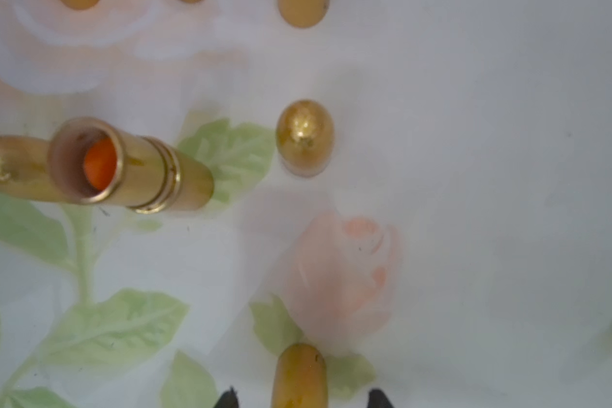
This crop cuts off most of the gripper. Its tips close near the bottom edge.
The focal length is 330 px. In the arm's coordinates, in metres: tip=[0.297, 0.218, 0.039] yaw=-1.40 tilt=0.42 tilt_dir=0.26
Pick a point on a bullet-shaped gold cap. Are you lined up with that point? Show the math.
Bullet-shaped gold cap: at (298, 392)
Where the gripper would land: (304, 404)
Error right in the image ~ -0.002 m
Error up in the image ~ 0.001 m
Image right, in the arm's axes = (cos(yaw), sin(yaw)) = (cos(-1.40), sin(-1.40)) = (0.170, -0.985)
Image up, in the arm's axes = (-sin(yaw), cos(yaw)) = (0.985, 0.170)
Move = error right * image right + error up * image up = -0.002 * (0.170, -0.985) + 0.001 * (0.985, 0.170) = (0.001, 0.002) m
Target = tip + move = (0.297, 0.218) + (0.001, 0.002) = (0.298, 0.220) m
Length of the move = sqrt(0.001**2 + 0.002**2) = 0.002 m
Lined up (within 0.02 m)? 0.002 < 0.02, so yes
